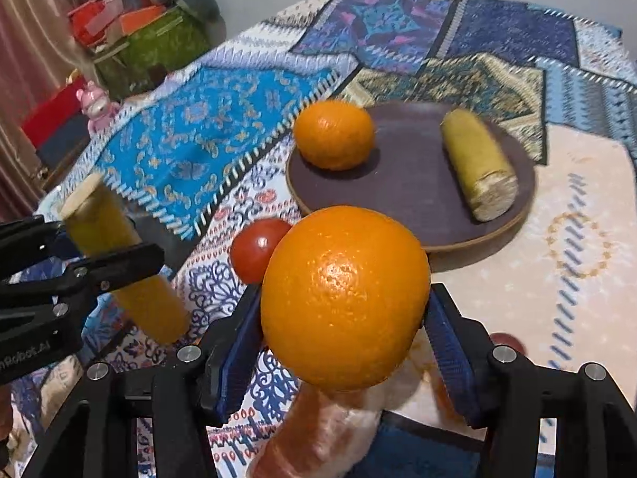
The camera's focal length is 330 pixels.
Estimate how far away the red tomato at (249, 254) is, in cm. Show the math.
True size ~ 4.1 cm
Edges: (238, 277), (270, 217)
Size in pixels = sqrt((270 - 238)**2 + (277 - 217)**2) = 68 px
Distance from the camera = focal length * true size / size in pixels = 330 * 4.1 / 68 = 19.9 cm
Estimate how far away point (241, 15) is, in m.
1.29
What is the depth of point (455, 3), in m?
0.46
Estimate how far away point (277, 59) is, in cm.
41.9
